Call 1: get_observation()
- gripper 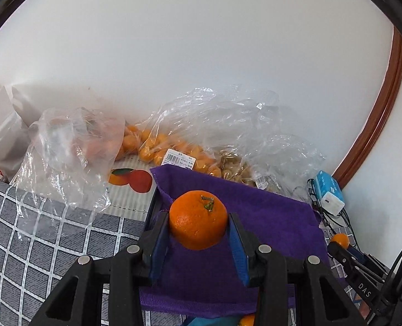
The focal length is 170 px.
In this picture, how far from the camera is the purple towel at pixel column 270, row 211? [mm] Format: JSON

{"value_mm": 311}

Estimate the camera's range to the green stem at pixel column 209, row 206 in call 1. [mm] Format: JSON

{"value_mm": 107}

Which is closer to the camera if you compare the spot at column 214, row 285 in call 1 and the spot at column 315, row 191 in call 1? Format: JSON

{"value": "spot at column 214, row 285 in call 1"}

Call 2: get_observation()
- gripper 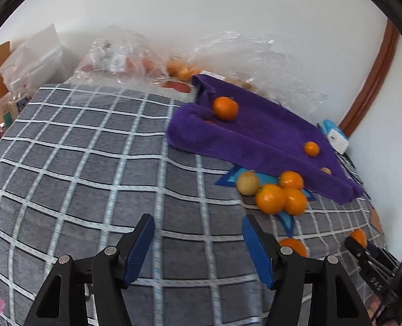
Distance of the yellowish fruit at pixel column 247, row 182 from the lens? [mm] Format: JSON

{"value_mm": 171}

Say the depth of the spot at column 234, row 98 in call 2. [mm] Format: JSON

{"value_mm": 340}

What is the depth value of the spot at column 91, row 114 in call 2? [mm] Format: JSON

{"value_mm": 189}

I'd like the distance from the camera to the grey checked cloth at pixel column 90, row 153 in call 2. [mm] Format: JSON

{"value_mm": 151}

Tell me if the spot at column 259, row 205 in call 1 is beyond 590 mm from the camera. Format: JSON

{"value": false}

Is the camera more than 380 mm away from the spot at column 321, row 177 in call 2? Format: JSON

{"value": false}

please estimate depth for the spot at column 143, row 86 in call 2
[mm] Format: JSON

{"value_mm": 254}

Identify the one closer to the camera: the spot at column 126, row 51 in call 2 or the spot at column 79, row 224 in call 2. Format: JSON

{"value": "spot at column 79, row 224 in call 2"}

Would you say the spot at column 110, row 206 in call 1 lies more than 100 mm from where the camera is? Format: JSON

{"value": true}

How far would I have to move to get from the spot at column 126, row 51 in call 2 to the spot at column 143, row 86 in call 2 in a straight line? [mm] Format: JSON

{"value_mm": 102}

